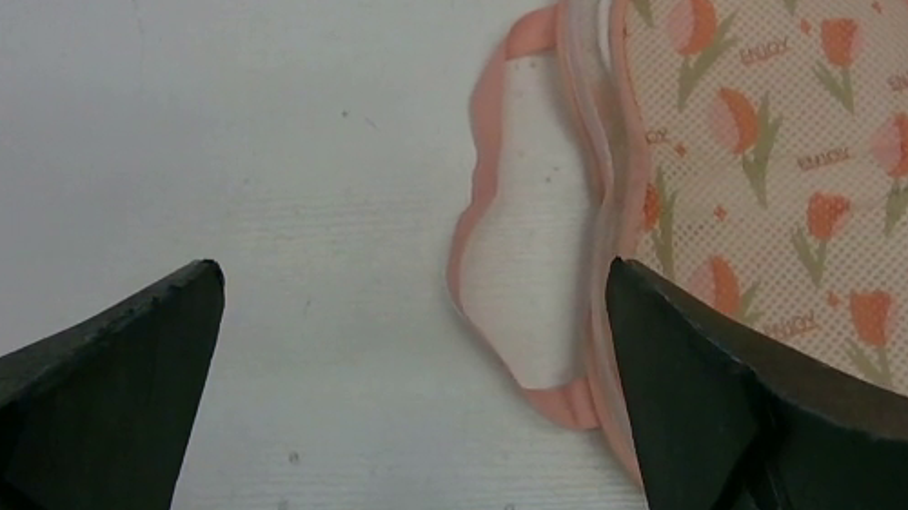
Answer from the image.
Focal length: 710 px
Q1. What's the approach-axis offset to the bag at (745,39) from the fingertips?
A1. 16.6 cm

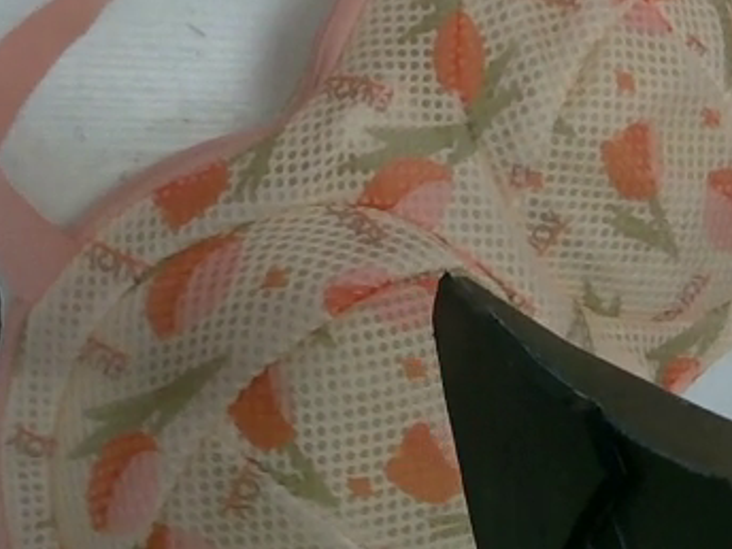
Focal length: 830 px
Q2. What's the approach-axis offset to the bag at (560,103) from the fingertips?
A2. 7.7 cm

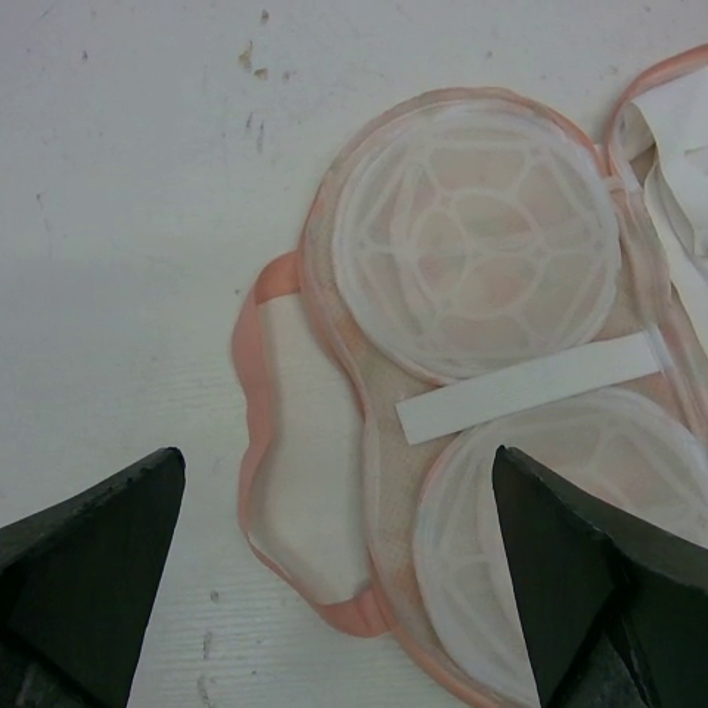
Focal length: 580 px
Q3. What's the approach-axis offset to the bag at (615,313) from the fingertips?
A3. 13.4 cm

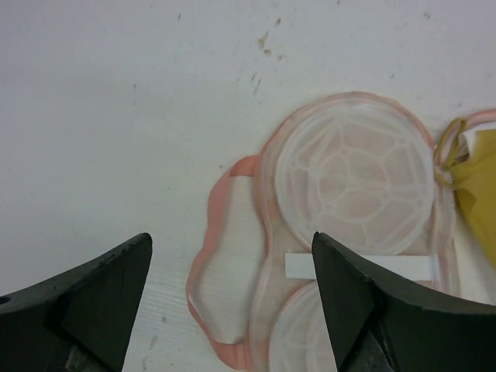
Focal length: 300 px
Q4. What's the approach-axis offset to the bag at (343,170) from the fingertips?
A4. 13.0 cm

